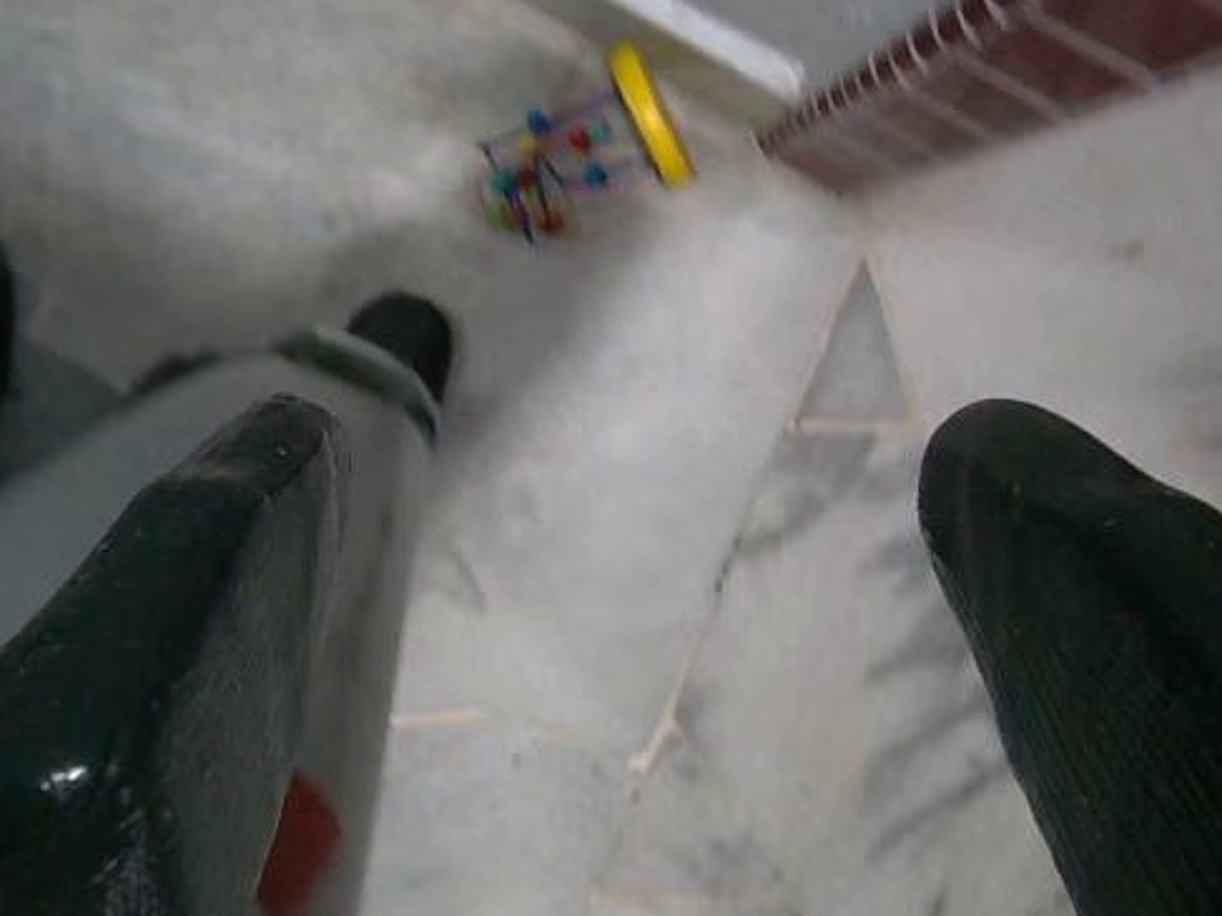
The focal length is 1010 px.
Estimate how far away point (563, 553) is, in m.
0.641
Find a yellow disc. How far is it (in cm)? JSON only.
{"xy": [638, 96], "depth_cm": 53.0}
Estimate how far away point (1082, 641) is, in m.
0.074
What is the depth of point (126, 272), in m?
0.620
